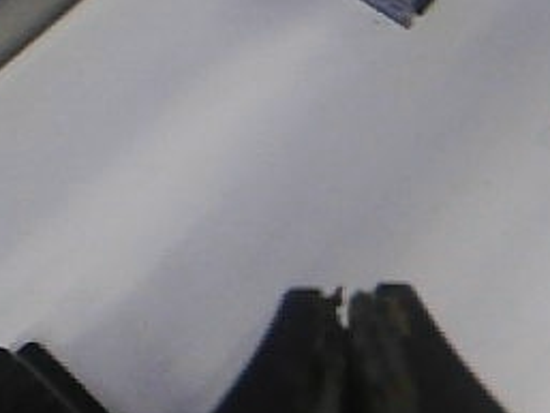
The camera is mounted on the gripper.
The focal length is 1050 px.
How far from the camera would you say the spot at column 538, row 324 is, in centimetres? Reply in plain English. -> The distance from the camera to the spot at column 538, row 324 is 42.0 cm.
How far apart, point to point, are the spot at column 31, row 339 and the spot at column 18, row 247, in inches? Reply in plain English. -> A straight line from the spot at column 31, row 339 to the spot at column 18, row 247 would be 1.7 in long.
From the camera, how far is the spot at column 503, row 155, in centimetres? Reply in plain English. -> Measured from the camera, the spot at column 503, row 155 is 45.4 cm away.
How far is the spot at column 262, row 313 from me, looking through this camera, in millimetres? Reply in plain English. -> The spot at column 262, row 313 lies at roughly 435 mm from the camera.
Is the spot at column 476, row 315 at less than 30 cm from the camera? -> nope
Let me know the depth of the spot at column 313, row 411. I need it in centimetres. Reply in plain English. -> Relative to the camera, the spot at column 313, row 411 sits at a depth of 9.6 cm.
